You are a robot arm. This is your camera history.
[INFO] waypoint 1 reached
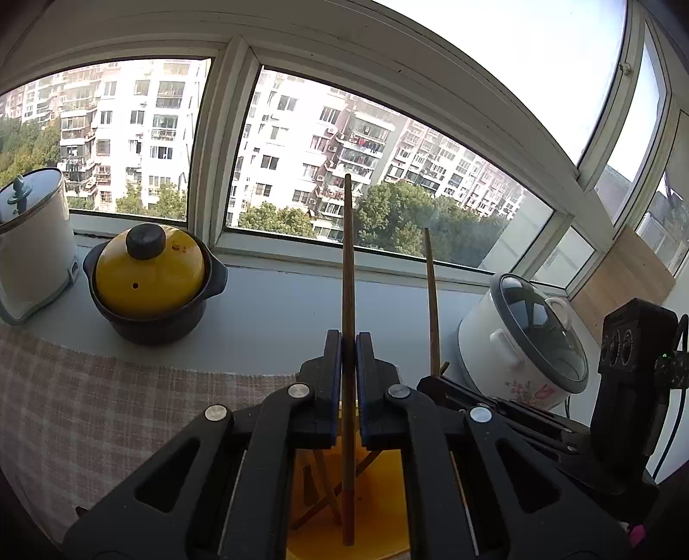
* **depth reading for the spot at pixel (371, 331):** 42 centimetres.
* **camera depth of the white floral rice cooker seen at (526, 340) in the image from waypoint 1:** 29 centimetres.
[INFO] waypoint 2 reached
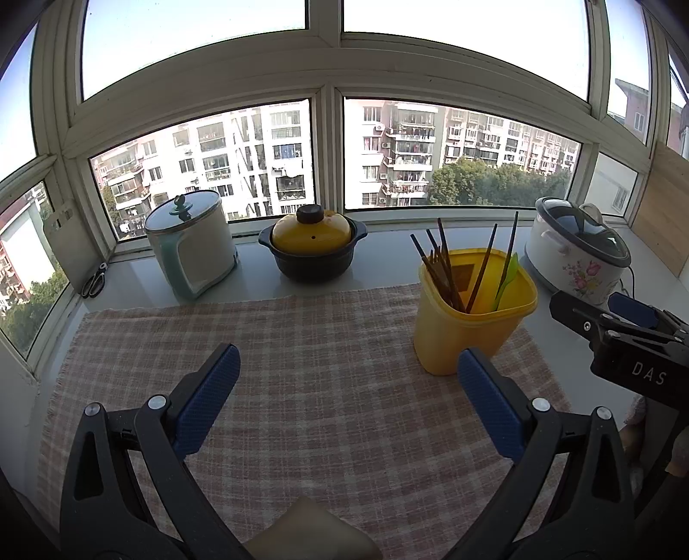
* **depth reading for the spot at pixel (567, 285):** 39 centimetres.
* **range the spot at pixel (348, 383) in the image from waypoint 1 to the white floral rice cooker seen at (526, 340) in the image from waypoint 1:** 30 centimetres.
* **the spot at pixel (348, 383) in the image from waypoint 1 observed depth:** 11 centimetres.
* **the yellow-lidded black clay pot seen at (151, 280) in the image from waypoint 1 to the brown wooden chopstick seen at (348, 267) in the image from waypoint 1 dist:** 21 centimetres.
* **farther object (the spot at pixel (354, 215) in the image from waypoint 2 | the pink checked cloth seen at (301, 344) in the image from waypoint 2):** The spot at pixel (354, 215) in the image from waypoint 2.
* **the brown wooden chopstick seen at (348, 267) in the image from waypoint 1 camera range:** 14 centimetres.
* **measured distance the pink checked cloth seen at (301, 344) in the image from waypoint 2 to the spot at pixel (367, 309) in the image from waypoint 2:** 12 centimetres.
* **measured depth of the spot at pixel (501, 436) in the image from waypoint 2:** 6 centimetres.
